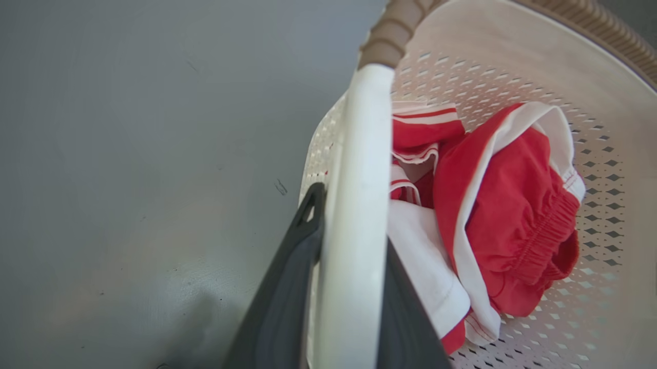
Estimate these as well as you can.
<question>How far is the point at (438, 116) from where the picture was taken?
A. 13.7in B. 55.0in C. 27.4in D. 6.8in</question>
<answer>D</answer>
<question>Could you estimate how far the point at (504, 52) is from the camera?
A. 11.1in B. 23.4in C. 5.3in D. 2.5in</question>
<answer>C</answer>
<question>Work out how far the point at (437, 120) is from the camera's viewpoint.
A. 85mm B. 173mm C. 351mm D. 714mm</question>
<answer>B</answer>
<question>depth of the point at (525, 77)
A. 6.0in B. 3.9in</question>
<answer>A</answer>
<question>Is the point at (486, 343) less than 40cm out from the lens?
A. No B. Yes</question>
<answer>B</answer>
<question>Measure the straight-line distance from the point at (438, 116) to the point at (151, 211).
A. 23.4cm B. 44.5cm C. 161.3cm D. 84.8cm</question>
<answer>A</answer>
